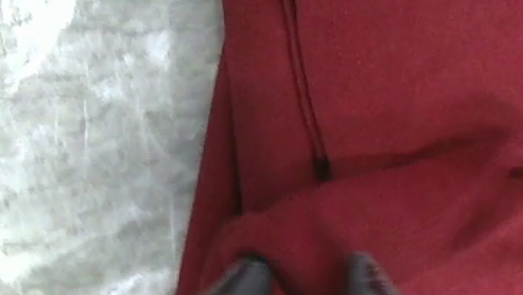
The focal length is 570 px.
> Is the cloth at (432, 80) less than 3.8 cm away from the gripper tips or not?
No
